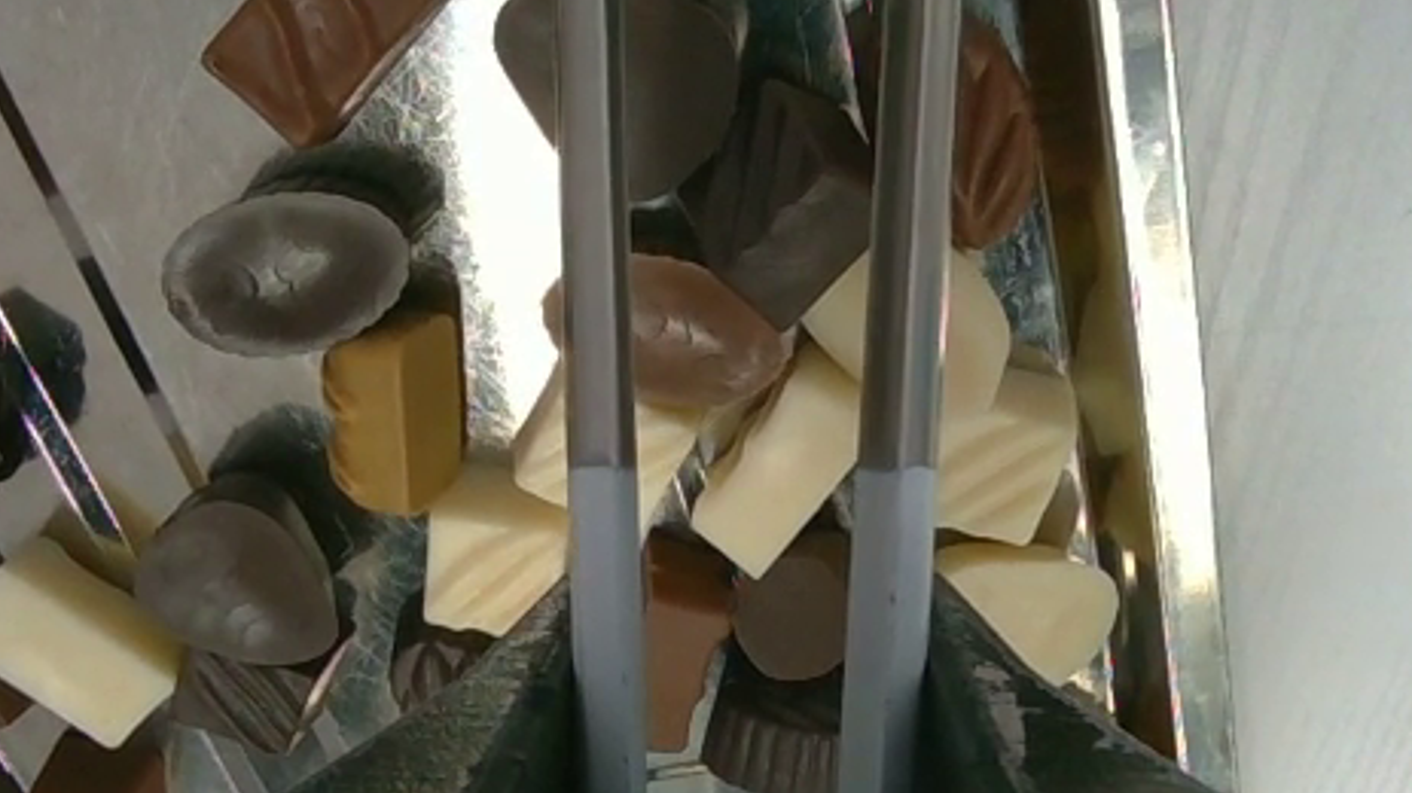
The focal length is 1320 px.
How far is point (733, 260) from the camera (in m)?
0.181
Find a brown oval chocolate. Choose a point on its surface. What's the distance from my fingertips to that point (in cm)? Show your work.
Where the fingertips would meet: pixel (754, 584), depth: about 14.9 cm
Brown oval chocolate: pixel (709, 352), depth: about 19.8 cm
Forward = object depth - fingertip depth = 19.8 - 14.9 = 4.9 cm
Right of the fingertips: about -0.7 cm
Down from the fingertips: about -2.9 cm
Straight-line distance = sqrt(forward^2 + right^2 + down^2) = sqrt(4.9^2 + (-0.7)^2 + (-2.9)^2) = 5.7 cm
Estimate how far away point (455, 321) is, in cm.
21.2
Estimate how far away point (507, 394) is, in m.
0.222
